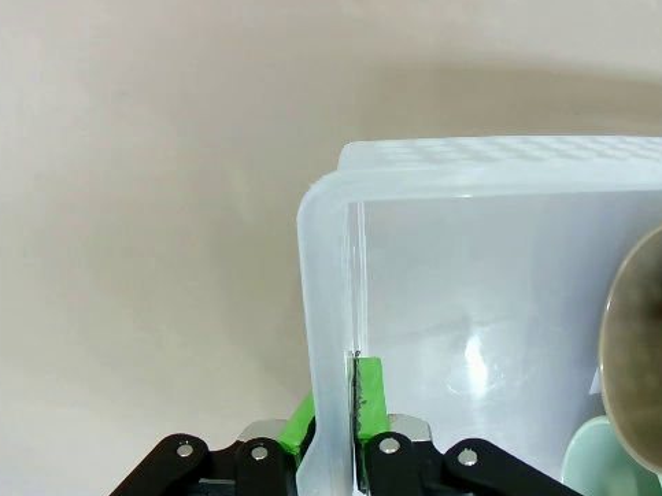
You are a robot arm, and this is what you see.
Q: What's the distance to the surface at column 644, row 345 from the camera position in centimetres?
A: 17.3 cm
Q: If I'm looking through this camera, how far away is the surface at column 192, row 208 in centimetres?
A: 20.7 cm
Q: Is the surface at column 484, row 121 or the surface at column 176, row 185 the nearer one?
A: the surface at column 484, row 121
Q: I need the actual distance from the surface at column 403, row 110 to the surface at column 192, row 208, not the on-screen one. Give it in centimetres.
A: 9.7 cm
Q: How far is the surface at column 52, row 366 from where the picture was taken in centimetres?
A: 26.0 cm
